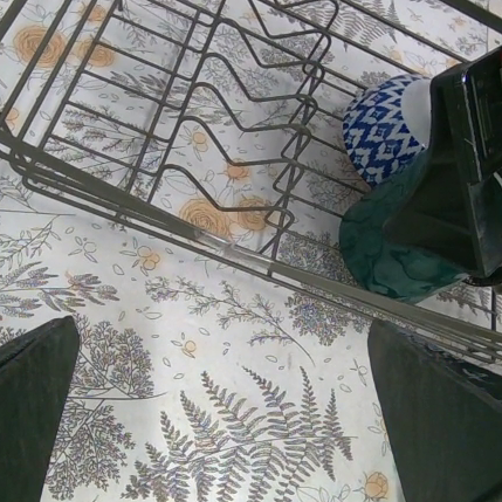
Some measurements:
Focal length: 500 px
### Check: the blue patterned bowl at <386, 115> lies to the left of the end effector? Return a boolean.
false

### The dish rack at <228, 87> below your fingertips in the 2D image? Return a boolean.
false

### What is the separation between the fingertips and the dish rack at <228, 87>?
32.0 cm

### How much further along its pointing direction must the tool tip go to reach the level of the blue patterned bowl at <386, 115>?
25.2 cm

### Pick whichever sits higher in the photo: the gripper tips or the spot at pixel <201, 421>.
the gripper tips

